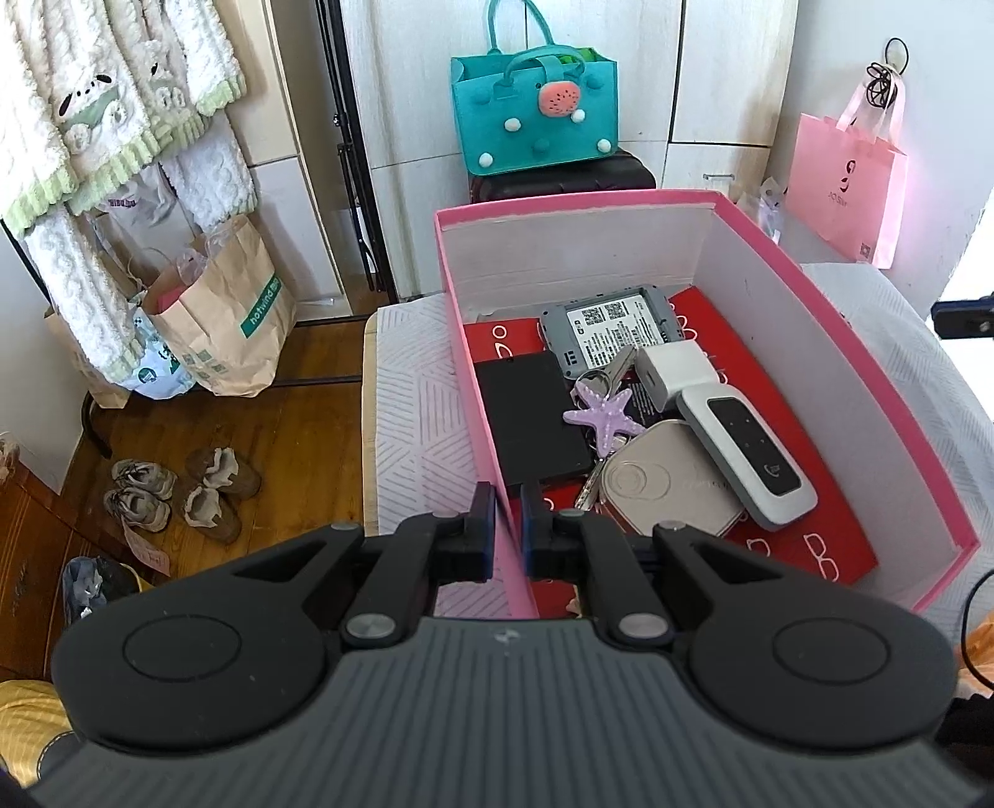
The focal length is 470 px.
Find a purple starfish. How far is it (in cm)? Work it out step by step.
Location: (606, 413)
Opposite edges: (576, 383), (625, 434)
Size in pixels = √((625 − 576)² + (434 − 383)²) = 71 px
Physical size ≈ 4.4 cm
Depth = focal length × physical size ÷ size in pixels = 470 × 4.4 ÷ 71 = 29.1 cm
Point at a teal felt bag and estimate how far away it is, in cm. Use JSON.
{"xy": [543, 105], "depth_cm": 69.0}
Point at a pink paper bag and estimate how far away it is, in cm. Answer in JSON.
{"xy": [847, 189], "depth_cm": 72.9}
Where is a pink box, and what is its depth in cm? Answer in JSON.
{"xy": [515, 257], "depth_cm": 30.5}
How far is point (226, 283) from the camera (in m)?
0.84
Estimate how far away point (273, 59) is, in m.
0.73
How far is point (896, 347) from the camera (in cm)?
34.6
